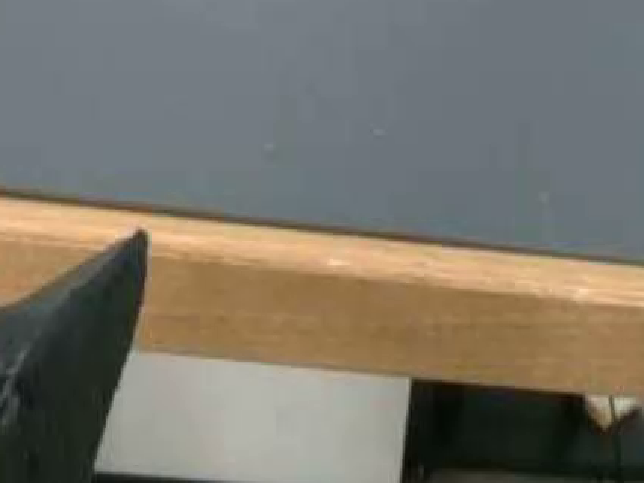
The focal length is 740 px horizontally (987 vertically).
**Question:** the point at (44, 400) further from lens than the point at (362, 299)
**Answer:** no

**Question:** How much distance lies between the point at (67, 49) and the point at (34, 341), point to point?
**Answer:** about 0.181m

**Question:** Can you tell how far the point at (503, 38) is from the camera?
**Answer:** about 0.302m

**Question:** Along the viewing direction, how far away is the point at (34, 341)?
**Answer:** about 0.097m

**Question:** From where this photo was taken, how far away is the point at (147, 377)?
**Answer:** about 1.074m

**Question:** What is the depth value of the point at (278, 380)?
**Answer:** about 1.070m

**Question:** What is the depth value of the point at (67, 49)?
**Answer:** about 0.261m

